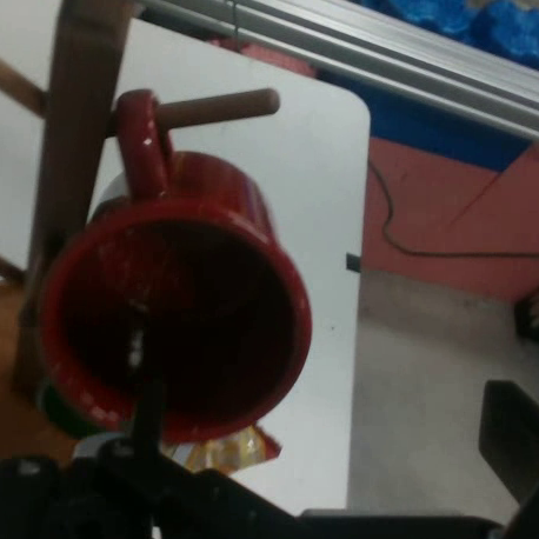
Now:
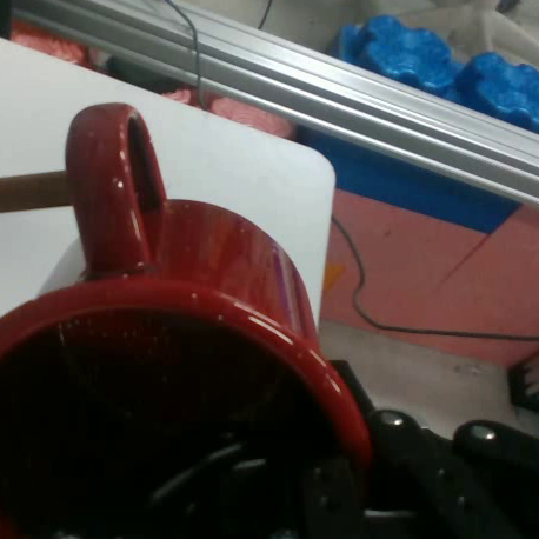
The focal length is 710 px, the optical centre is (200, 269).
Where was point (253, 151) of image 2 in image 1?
[294, 93]
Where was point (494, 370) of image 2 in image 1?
[501, 304]
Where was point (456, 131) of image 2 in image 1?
[473, 73]
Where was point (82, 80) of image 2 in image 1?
[137, 30]
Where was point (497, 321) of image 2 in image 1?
[505, 257]
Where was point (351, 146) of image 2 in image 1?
[372, 89]
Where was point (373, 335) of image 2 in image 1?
[388, 274]
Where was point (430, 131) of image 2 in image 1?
[449, 73]
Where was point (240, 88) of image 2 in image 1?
[270, 36]
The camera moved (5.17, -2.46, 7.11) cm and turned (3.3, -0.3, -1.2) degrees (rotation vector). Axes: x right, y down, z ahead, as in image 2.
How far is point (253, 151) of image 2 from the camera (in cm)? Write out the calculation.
Same point in image 1: (294, 93)
Lens distortion: small
Without the rotation = (294, 93) rotated by (-3.3, 0.3, 1.2) degrees = (300, 138)
Parallax in x = 300 - 253 = 47 px
Pixels from centre = 300 - 200 = 100 px
Depth = (focal length · move right - pixels from centre · move ahead) / parallax = (710 · 5.17 - 100 · 7.11) / 47 = (3670.7 - 711) / 47 = 2959.7 / 47 = 63.0 cm
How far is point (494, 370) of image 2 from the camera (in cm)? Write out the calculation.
Same point in image 1: (501, 304)
Lens distortion: small
Without the rotation = (501, 304) rotated by (-3.3, 0.3, 1.2) degrees = (506, 352)
Parallax in y = 352 - 370 = -18 px
Pixels from centre = 352 - 269 = 83 px
Depth = (focal length · move down - pixels from centre · move ahead) / parallax = (710 · (-2.46) - 83 · 7.11) / (-18) = (-1746.6 - 590.13) / (-18) = -2336.73 / (-18) = 129.8 cm
